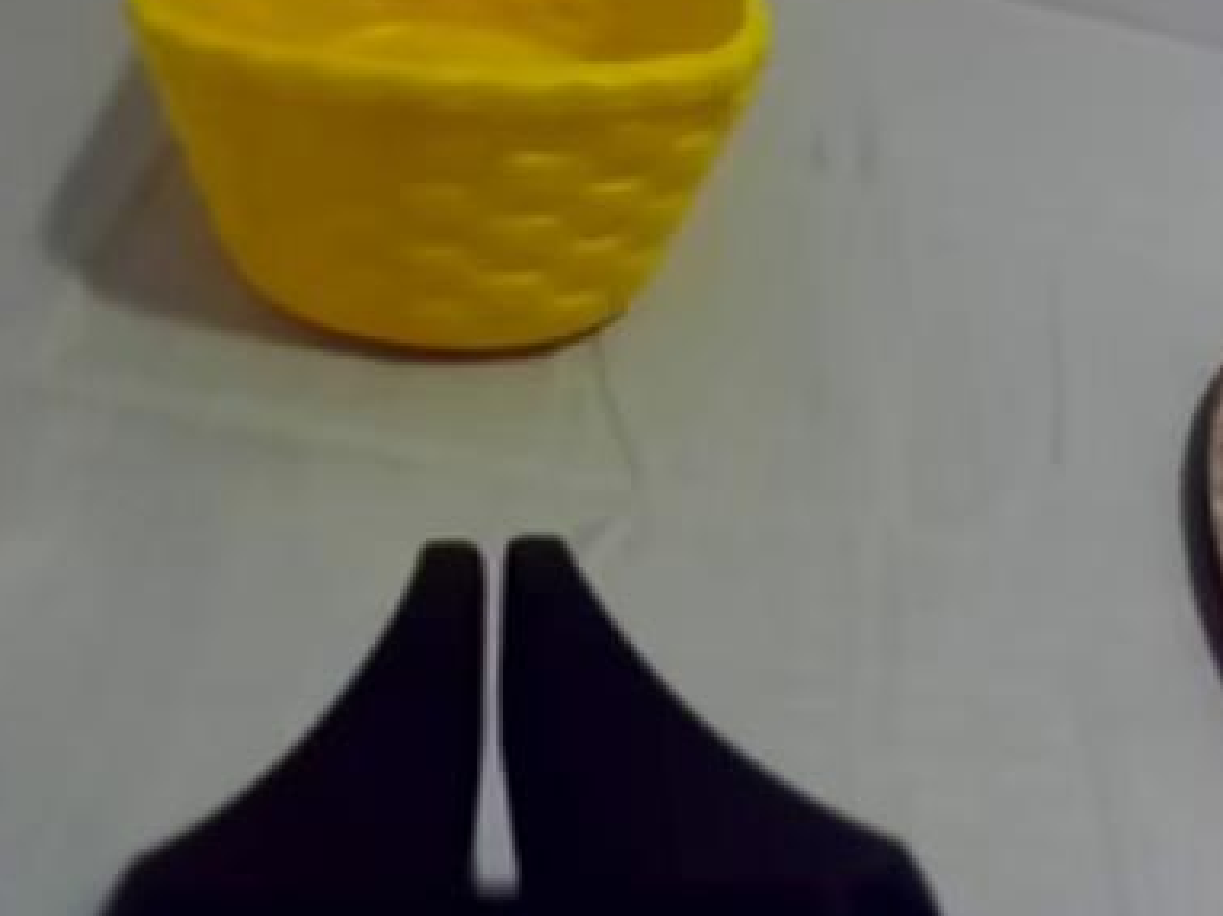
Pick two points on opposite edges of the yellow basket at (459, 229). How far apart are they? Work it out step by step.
Physical span ≈ 17.8 cm
Edge pixels: (146, 63), (761, 77)
Span in pixels = sqrt((761 - 146)^2 + (77 - 63)^2) = 615 px
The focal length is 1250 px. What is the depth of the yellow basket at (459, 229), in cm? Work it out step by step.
Distance = focal length * physical span / span in pixels = 1250 * 17.8 / 615 = 36.2 cm
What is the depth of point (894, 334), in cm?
43.8
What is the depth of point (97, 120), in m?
0.52
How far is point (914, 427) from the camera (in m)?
0.40
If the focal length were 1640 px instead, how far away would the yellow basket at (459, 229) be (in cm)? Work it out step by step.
Distance = focal length * physical span / span in pixels = 1640 * 17.8 / 615 = 47.5 cm
